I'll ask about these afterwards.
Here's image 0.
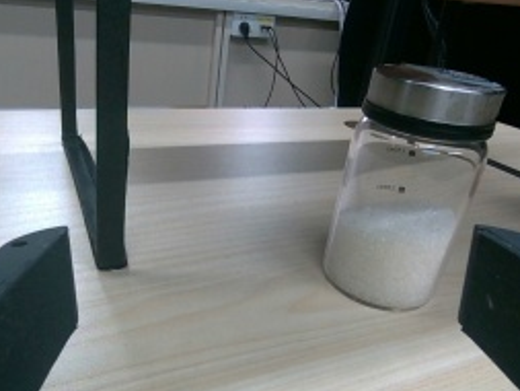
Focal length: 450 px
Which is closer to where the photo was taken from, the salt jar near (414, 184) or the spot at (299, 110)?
Pretty sure it's the salt jar near (414, 184).
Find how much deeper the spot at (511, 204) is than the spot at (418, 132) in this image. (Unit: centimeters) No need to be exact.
Around 24 centimeters deeper.
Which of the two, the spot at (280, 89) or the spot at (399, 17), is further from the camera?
That would be the spot at (280, 89).
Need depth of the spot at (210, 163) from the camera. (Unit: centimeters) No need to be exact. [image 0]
Approximately 43 centimeters.
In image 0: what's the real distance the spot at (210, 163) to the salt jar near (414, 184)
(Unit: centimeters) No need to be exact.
Roughly 25 centimeters in a straight line.
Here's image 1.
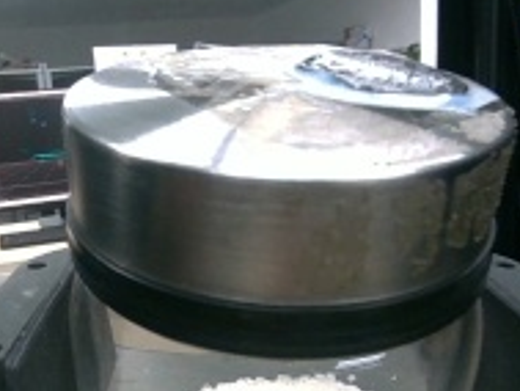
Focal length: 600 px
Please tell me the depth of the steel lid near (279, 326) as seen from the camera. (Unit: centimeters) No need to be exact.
About 6 centimeters.
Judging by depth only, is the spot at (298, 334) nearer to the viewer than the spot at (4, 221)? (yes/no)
yes
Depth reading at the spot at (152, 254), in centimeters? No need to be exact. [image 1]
It's 6 centimeters away.
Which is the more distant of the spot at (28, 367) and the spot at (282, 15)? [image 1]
The farther one is the spot at (282, 15).
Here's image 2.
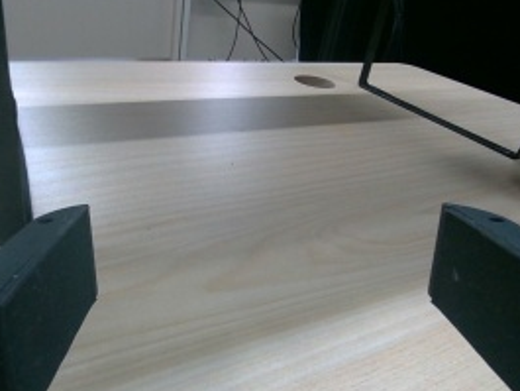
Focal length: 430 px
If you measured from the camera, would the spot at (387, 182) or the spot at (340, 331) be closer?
Closer: the spot at (340, 331)
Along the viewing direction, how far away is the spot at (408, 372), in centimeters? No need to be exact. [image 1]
Depth: 7 centimeters.
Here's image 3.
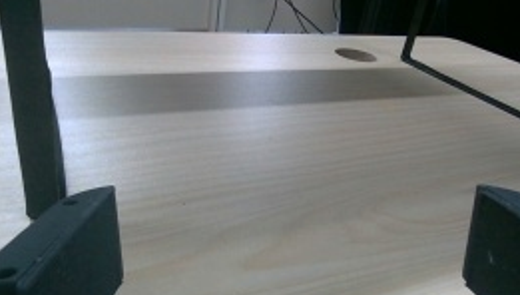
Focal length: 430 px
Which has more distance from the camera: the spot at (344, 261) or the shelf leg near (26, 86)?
I'd go with the spot at (344, 261).
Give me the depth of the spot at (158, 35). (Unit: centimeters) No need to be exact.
Looks like 55 centimeters.
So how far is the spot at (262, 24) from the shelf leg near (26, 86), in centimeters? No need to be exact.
~173 centimeters
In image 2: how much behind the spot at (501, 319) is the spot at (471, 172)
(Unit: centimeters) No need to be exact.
Roughly 34 centimeters.
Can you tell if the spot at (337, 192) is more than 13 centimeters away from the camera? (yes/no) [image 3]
yes
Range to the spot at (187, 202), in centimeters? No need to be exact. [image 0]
Roughly 34 centimeters from the viewpoint.
